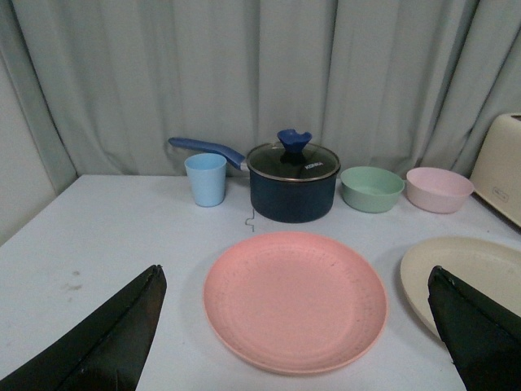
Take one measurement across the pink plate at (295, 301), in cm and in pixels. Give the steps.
Physical size ≈ 22.1 cm
Edge pixels: (204, 303), (387, 303)
Size in the image = 387 − 204 = 183 px
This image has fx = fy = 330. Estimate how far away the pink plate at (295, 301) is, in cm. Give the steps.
Depth = focal length × physical size ÷ size in the image = 330 × 22.1 ÷ 183 = 39.9 cm
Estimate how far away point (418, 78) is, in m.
0.59
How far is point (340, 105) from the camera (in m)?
0.60
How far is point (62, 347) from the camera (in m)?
0.07
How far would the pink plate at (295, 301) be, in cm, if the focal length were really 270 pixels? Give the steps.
Depth = focal length × physical size ÷ size in the image = 270 × 22.1 ÷ 183 = 32.6 cm
